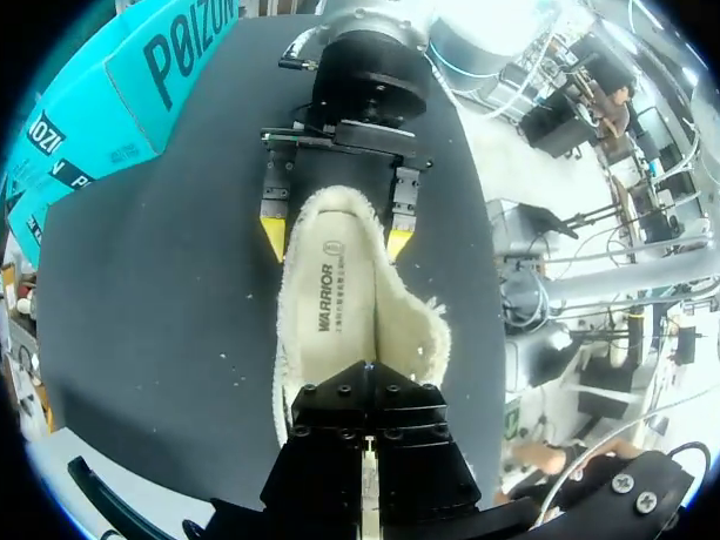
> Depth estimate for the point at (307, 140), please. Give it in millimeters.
~166 mm
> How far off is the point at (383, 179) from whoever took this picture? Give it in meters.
~0.246 m
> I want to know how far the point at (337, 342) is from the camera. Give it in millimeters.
~185 mm
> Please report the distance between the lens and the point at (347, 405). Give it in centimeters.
~7.7 cm
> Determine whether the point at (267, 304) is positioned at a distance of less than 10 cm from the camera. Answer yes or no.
no
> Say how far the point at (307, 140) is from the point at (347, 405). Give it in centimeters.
~17.3 cm
